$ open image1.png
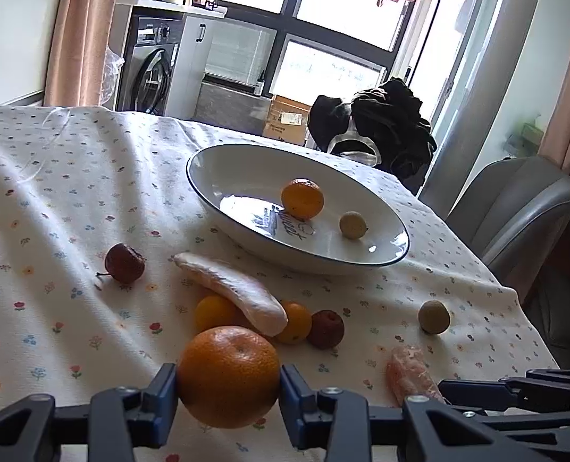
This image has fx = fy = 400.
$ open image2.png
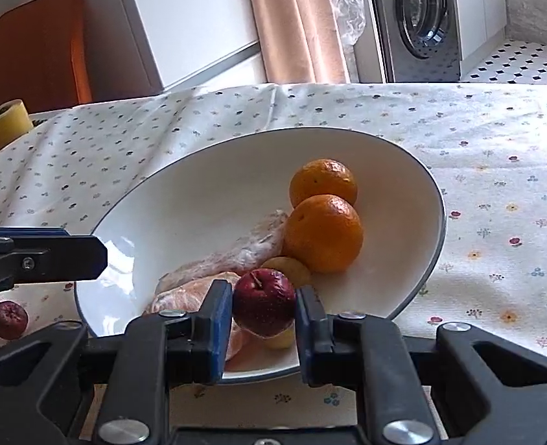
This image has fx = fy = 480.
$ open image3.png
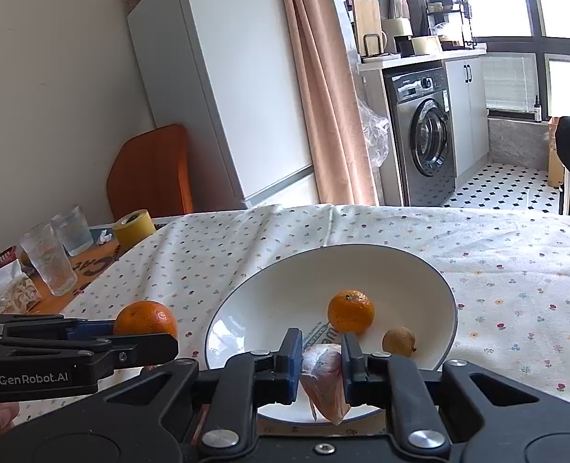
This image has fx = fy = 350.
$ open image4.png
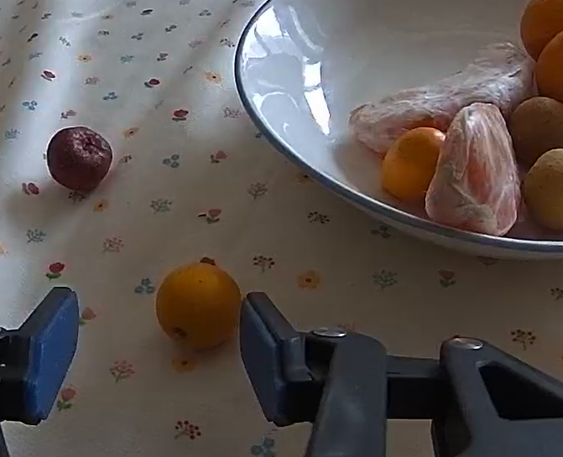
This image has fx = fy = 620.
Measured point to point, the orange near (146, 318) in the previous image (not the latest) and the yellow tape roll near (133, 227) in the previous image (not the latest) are 0.5m apart.
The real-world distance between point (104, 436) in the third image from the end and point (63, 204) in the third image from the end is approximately 0.4m.
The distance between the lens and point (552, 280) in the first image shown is 1.2m.
